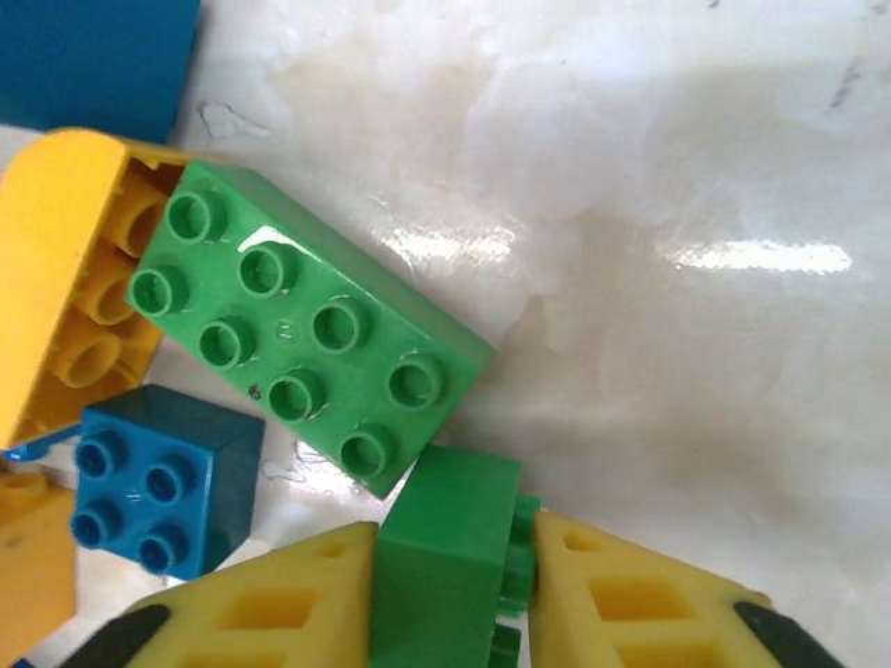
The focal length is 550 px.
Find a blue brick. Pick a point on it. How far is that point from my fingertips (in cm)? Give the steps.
Where the fingertips would meet: at (449, 546), depth ≈ 9.3 cm
Blue brick: at (169, 459), depth ≈ 10.6 cm
Ahead = object depth - fingertip depth = 10.6 - 9.3 = 1.3 cm
Right of the fingertips ≈ -5.5 cm
Down from the fingertips ≈ -1.2 cm
Distance = √(ahead² + right² + down²) = √(1.3² + (-5.5)² + (-1.2)²) = 5.8 cm
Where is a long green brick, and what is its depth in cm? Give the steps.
Position in the image: (344, 354)
Edges: (165, 216), (439, 425)
Size in the image = √((439 - 165)² + (425 - 216)²) = 345 px
Real size ≈ 6.0 cm
Distance = focal length × real size / size in the image = 550 × 6.0 / 345 = 9.6 cm
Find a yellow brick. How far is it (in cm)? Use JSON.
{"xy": [35, 508], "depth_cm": 13.1}
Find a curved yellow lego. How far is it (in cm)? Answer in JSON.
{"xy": [85, 194], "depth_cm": 8.7}
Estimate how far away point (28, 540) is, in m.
0.130
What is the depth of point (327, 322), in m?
0.094
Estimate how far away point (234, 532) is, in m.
0.123
